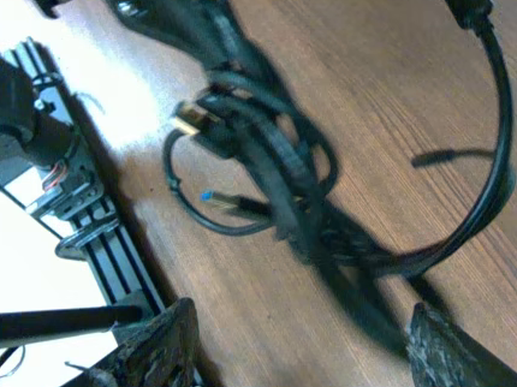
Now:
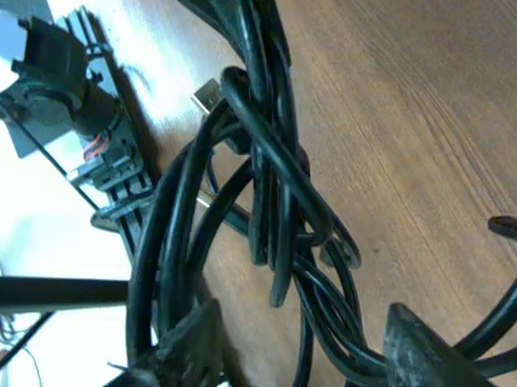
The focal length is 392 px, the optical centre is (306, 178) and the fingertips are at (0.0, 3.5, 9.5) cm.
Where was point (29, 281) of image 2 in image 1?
out of view
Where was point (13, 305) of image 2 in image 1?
out of view
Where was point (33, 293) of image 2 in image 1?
[0, 328]
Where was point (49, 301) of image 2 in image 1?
[17, 334]
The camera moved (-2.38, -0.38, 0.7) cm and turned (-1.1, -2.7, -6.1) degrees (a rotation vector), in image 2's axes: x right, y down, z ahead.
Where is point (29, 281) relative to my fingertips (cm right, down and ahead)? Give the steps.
In image 1: out of view, so can't triangulate
Depth by eye ≈ 26.9 cm
Right of the camera ≈ -19.3 cm
Down from the camera ≈ 7.2 cm
Offset = (right, down, depth) - fingertips = (-19.3, 7.2, 26.9) - (0.0, 3.5, 9.5) = (-19.3, 3.7, 17.4) cm
Between the fingers? no
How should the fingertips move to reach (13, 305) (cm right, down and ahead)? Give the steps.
In image 1: out of view, so can't triangulate
Depth by eye ≈ 25.0 cm
Right of the camera ≈ -19.0 cm
Down from the camera ≈ 8.2 cm
Offset = (right, down, depth) - fingertips = (-19.0, 8.2, 25.0) - (0.0, 3.5, 9.5) = (-19.0, 4.7, 15.5) cm
Between the fingers? no
